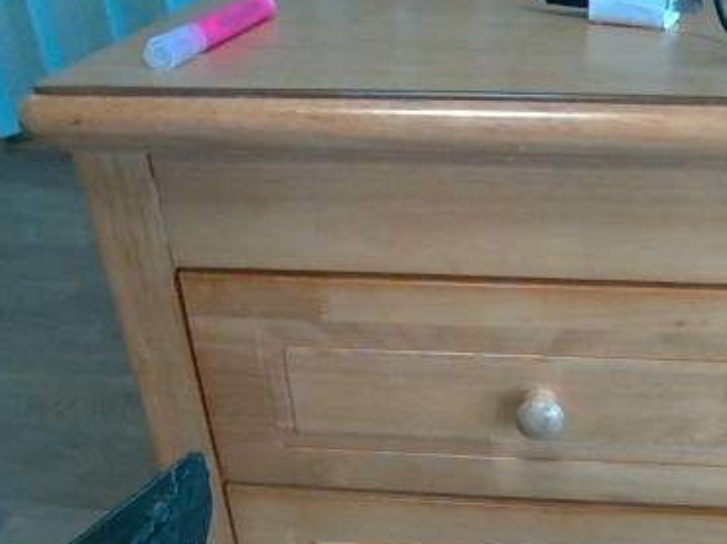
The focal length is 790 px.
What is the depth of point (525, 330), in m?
0.390
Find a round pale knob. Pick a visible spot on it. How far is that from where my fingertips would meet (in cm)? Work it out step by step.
Where the fingertips would meet: pixel (515, 474), depth ≈ 10.0 cm
Round pale knob: pixel (542, 414), depth ≈ 39.6 cm
Forward = object depth − fingertip depth = 39.6 − 10.0 = 29.6 cm
Right of the fingertips ≈ 3.7 cm
Down from the fingertips ≈ 3.7 cm
Distance = √(forward² + right² + down²) = √(29.6² + 3.7² + 3.7²) = 30.1 cm
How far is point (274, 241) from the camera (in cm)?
37.4
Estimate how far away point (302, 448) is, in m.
0.444
